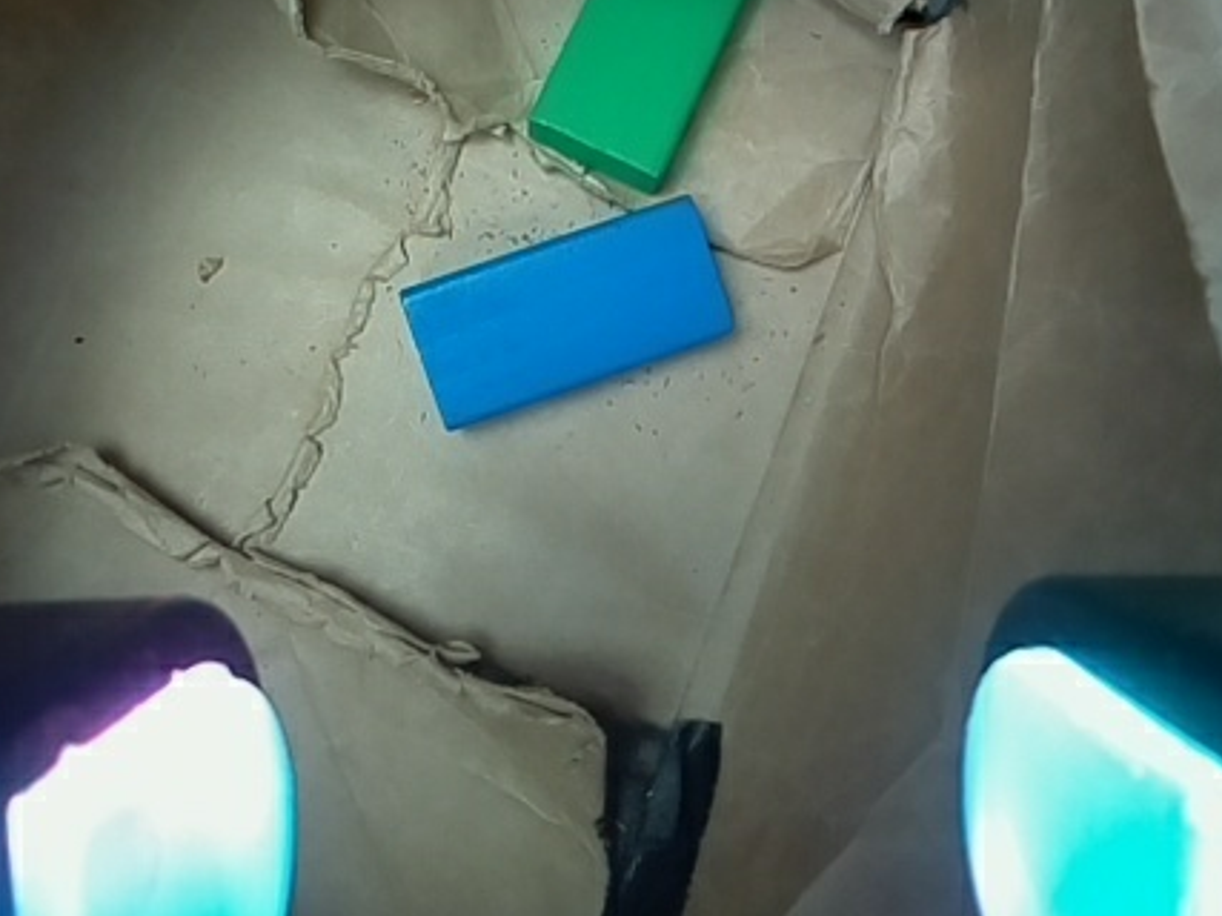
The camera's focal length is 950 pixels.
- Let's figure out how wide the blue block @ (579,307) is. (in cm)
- About 3.0 cm
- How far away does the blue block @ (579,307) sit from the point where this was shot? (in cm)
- About 19.8 cm
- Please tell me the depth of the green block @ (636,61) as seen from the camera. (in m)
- About 0.201 m
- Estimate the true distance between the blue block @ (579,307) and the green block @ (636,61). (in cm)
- About 5.4 cm
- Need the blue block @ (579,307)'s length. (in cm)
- About 6.4 cm
